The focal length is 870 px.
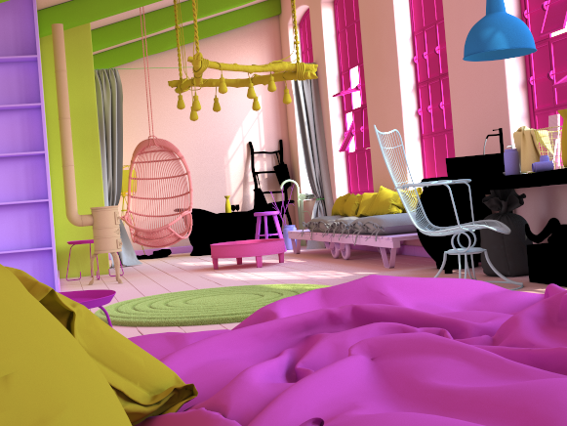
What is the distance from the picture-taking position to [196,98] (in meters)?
9.46

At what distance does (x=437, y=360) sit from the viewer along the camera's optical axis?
179 cm

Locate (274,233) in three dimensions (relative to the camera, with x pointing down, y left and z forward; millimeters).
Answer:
(305, 138, 13238)

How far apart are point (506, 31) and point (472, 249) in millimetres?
1576

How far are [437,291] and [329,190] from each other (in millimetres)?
9895

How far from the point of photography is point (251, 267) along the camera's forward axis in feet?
32.8

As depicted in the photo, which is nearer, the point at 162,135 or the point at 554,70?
the point at 554,70

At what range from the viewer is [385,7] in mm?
10114

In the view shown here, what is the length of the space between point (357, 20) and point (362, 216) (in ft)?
10.1

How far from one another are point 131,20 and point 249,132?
3.35 m

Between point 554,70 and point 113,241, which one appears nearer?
point 554,70

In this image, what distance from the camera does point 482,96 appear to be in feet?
26.6

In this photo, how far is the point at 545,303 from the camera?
2097 millimetres

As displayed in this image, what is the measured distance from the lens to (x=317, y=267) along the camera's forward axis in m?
9.29

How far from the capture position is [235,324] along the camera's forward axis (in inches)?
212

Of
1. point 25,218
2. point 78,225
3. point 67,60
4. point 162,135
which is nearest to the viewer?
point 25,218

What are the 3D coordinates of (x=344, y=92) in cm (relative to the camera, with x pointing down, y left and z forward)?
(-163, -83, 1172)

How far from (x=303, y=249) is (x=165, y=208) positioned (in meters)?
2.71

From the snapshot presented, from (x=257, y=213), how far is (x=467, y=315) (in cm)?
995

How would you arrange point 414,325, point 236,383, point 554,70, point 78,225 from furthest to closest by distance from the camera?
point 78,225, point 554,70, point 414,325, point 236,383

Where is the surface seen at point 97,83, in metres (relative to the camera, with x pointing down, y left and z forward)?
(-1.81, 2.61, 11.96)

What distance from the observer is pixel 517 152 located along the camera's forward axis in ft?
22.0

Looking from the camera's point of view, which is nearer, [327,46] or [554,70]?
[554,70]
